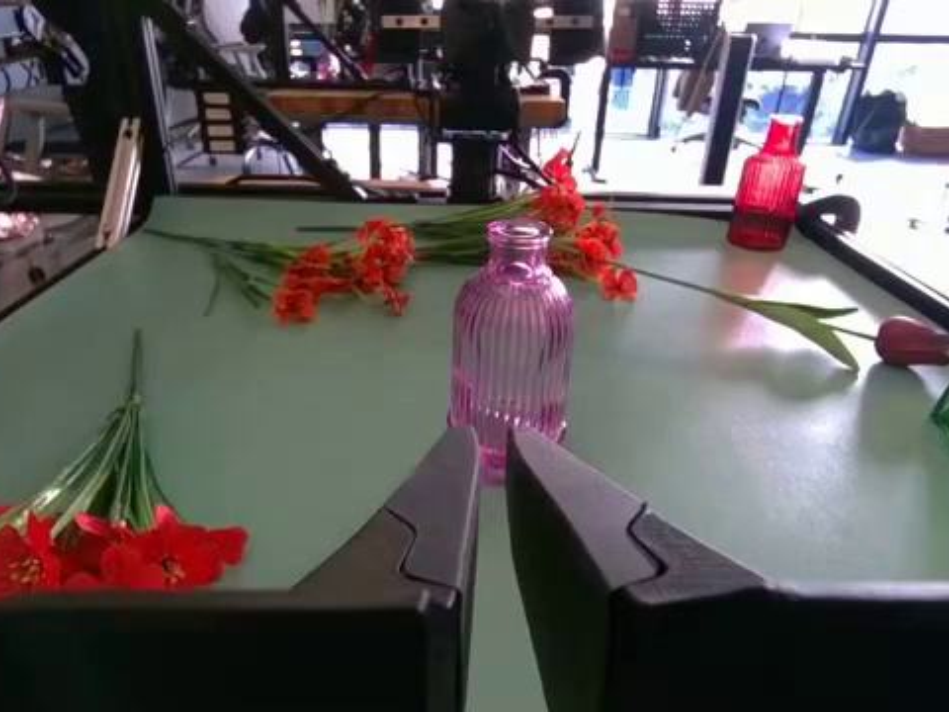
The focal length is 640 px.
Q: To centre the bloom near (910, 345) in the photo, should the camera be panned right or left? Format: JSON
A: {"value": "right"}
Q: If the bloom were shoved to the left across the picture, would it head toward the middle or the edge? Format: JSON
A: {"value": "the middle"}
